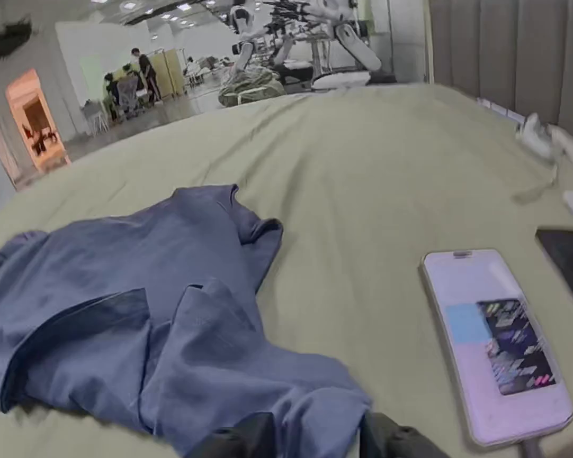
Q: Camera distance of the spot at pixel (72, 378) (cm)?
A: About 17.4 centimetres from the camera.
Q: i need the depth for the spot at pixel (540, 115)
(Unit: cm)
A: The spot at pixel (540, 115) sits about 49.5 centimetres away.
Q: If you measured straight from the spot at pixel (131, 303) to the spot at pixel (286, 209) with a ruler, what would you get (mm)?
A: The distance is about 182 millimetres.
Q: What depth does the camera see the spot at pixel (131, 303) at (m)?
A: Roughly 0.217 metres.
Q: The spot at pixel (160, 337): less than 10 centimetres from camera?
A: Nope.
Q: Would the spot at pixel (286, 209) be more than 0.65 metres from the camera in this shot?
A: Nope.
